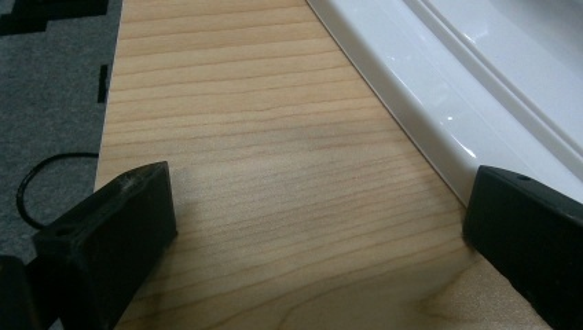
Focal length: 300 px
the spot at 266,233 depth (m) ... 0.096
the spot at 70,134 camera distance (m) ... 0.805
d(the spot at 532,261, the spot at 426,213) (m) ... 0.033
